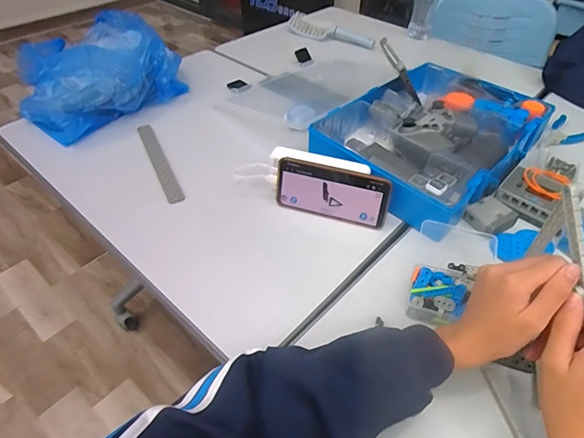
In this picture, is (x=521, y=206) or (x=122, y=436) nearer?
(x=122, y=436)

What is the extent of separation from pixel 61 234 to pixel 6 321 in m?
0.320

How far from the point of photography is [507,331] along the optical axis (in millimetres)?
332

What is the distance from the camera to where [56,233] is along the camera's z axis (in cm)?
133.9

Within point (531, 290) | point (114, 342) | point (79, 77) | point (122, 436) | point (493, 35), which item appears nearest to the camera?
point (122, 436)

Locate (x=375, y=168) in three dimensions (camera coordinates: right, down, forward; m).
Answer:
(0.119, -0.072, 0.546)

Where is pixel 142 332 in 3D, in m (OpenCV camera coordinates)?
(-0.413, 0.316, 1.102)

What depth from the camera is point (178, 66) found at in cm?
79.9

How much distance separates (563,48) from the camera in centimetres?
83.1

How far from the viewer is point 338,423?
323 millimetres

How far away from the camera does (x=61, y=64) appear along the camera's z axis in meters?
0.685

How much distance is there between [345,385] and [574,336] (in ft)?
0.628

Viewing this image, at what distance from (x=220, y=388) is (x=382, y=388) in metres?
0.147

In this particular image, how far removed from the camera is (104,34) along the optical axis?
80.4cm

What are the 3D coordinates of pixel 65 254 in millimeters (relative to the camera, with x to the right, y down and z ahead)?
(-719, 114, 1276)

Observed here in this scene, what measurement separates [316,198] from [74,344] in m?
0.895

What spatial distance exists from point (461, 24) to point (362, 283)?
47.33 inches

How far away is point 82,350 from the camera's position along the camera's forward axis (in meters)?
1.077

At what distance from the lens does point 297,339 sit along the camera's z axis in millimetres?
443

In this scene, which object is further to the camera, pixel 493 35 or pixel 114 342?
pixel 493 35

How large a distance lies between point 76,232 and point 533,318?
138.3 cm

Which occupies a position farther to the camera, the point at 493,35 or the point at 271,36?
the point at 493,35

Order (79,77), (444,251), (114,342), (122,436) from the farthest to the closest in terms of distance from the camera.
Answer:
(114,342)
(79,77)
(444,251)
(122,436)
